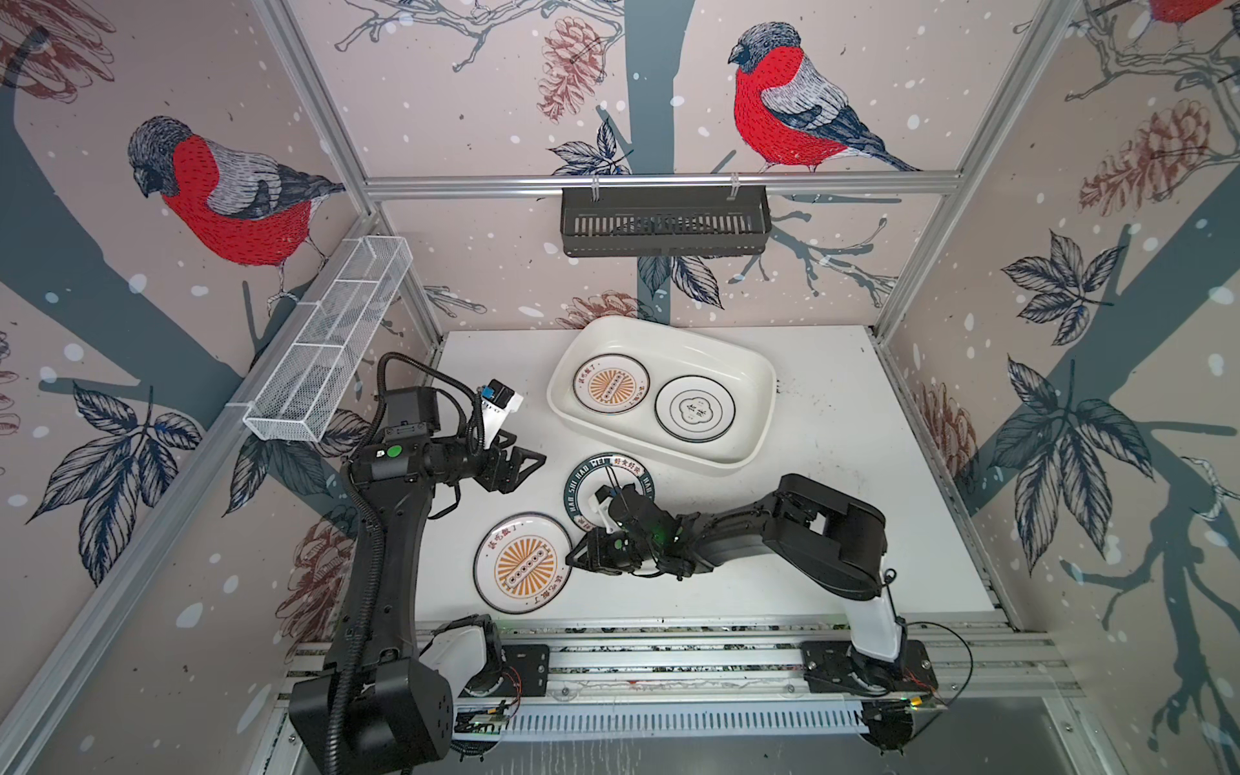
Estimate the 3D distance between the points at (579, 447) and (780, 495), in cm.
53.9
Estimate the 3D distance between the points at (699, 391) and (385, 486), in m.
0.740
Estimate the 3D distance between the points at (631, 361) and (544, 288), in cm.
28.8
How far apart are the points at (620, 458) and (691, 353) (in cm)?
32.8
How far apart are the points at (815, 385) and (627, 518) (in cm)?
64.0
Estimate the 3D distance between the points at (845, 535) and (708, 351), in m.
0.640
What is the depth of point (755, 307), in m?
1.226
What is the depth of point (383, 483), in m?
0.497
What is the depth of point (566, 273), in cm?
113.9
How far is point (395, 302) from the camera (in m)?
1.113
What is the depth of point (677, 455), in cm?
90.6
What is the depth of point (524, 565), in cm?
85.7
